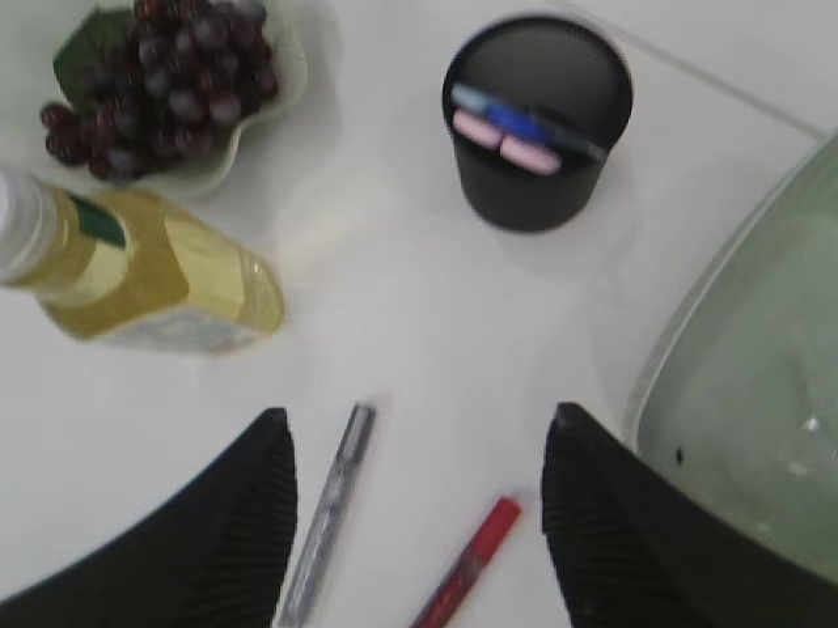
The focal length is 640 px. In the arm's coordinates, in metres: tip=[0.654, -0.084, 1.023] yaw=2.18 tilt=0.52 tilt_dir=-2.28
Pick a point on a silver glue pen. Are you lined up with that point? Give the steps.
Silver glue pen: at (304, 589)
Where the gripper would land: (469, 367)
Gap right in the image: about -0.087 m
Gap up in the image: about -0.115 m
Image right, in the arm's axes = (cos(yaw), sin(yaw)) = (cos(2.18), sin(2.18)) = (-0.572, 0.820)
Image up, in the arm's axes = (-sin(yaw), cos(yaw)) = (-0.820, -0.572)
Move = gap right * image right + gap up * image up = -0.087 * (-0.572, 0.820) + (-0.115) * (-0.820, -0.572) = (0.144, -0.006) m
New position = tip + move = (0.654, -0.084) + (0.144, -0.006) = (0.798, -0.090) m
Distance to move = sqrt(0.144^2 + (-0.006)^2) = 0.144 m
Lined up (within 0.02 m)? 0.144 >= 0.02, so no
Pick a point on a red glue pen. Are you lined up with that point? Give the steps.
Red glue pen: at (485, 543)
Where the gripper would land: (469, 367)
Gap right in the image: about 0.007 m
Gap up in the image: about -0.089 m
Image right, in the arm's axes = (cos(yaw), sin(yaw)) = (cos(2.18), sin(2.18)) = (-0.572, 0.820)
Image up, in the arm's axes = (-sin(yaw), cos(yaw)) = (-0.820, -0.572)
Move = gap right * image right + gap up * image up = 0.007 * (-0.572, 0.820) + (-0.089) * (-0.820, -0.572) = (0.069, 0.057) m
New position = tip + move = (0.654, -0.084) + (0.069, 0.057) = (0.723, -0.027) m
Distance to move = sqrt(0.069^2 + 0.057^2) = 0.089 m
Lined up (within 0.02 m)? 0.089 >= 0.02, so no
